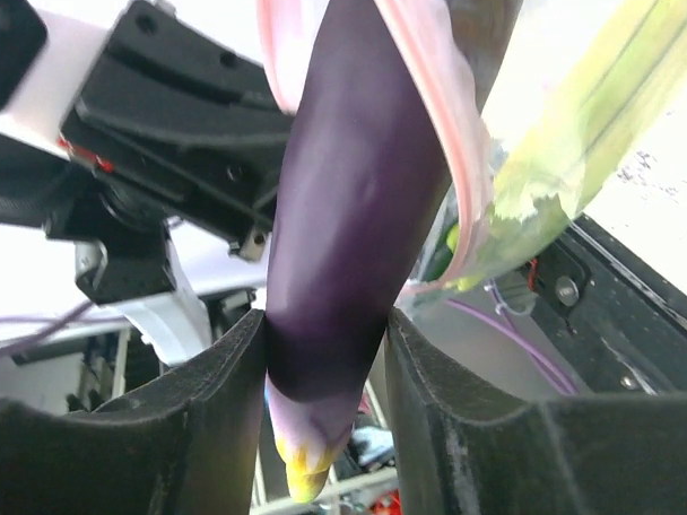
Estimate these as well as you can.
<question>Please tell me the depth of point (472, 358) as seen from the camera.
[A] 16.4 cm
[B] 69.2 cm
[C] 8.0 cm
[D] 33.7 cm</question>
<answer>B</answer>
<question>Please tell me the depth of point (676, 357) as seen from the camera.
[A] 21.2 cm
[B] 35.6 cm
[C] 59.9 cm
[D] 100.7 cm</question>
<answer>B</answer>
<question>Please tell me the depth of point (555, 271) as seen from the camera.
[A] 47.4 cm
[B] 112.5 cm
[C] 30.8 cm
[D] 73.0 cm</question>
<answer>A</answer>
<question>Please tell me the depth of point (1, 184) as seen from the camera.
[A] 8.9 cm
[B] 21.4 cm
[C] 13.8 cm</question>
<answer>B</answer>
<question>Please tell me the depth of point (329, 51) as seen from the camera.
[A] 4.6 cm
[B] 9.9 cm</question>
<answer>B</answer>
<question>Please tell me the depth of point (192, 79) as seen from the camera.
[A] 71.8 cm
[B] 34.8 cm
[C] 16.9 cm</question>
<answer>C</answer>
